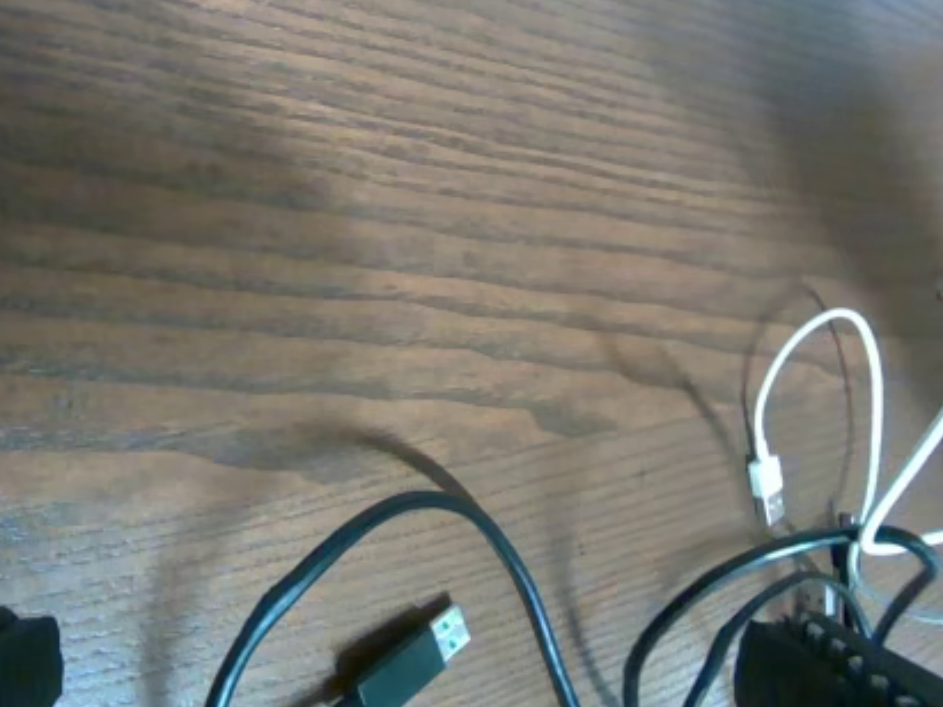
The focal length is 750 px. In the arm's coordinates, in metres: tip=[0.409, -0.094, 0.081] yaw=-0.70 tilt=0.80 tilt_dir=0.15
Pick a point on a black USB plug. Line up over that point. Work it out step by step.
Black USB plug: pixel (409, 662)
Going straight down, the gripper lands at: (173, 574)
Gap right in the image ≈ 0.059 m
Gap up in the image ≈ -0.025 m
Image right, in the arm's axes = (cos(yaw), sin(yaw)) = (cos(-0.70), sin(-0.70)) = (0.765, -0.644)
Image up, in the arm's axes = (-sin(yaw), cos(yaw)) = (0.644, 0.765)
Move = gap right × image right + gap up × image up = 0.059 × (0.765, -0.644) + (-0.025) × (0.644, 0.765) = (0.029, -0.057) m
Target = tip + move = (0.409, -0.094) + (0.029, -0.057) = (0.438, -0.151) m
Distance to move = √(0.029² + (-0.057)²) = 0.064 m
Lined up to begin with (within 0.02 m)? 0.064 ≥ 0.02, so no
